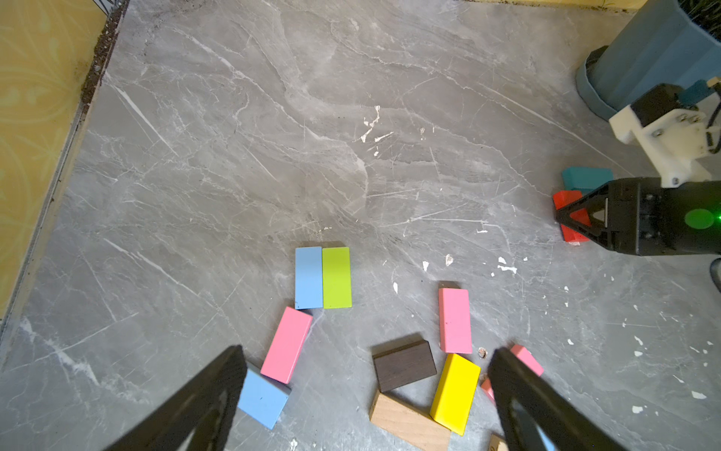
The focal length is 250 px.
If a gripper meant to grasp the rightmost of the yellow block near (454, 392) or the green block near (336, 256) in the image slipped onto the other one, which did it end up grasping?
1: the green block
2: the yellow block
1
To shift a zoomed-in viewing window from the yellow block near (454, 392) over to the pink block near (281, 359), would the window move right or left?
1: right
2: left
2
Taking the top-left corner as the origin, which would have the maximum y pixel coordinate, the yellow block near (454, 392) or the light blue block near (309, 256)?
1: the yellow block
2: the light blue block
1
